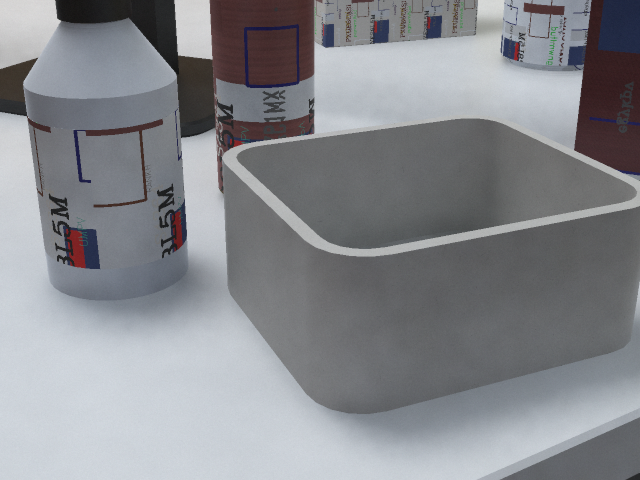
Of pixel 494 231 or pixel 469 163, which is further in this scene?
pixel 469 163

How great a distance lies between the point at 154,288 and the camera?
0.406 metres

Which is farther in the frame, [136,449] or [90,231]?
[90,231]

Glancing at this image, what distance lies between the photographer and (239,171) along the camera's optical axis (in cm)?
37.2

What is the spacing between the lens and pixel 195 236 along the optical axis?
0.463 metres

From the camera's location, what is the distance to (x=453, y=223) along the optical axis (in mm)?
460

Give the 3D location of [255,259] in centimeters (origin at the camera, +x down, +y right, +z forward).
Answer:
(0.8, -2.5, 36.4)

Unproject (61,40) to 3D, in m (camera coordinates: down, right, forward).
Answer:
(-0.080, -0.103, 0.373)

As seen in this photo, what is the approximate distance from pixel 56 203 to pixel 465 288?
0.176 m

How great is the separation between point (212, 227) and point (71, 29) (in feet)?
0.442

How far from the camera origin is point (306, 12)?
465 millimetres

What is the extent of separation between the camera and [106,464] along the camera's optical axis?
299mm

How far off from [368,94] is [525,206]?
0.299m

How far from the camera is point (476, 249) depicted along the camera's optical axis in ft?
1.031

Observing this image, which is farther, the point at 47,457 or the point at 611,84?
the point at 611,84

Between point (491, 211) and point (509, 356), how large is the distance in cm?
12.6

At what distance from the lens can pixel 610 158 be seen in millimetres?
535
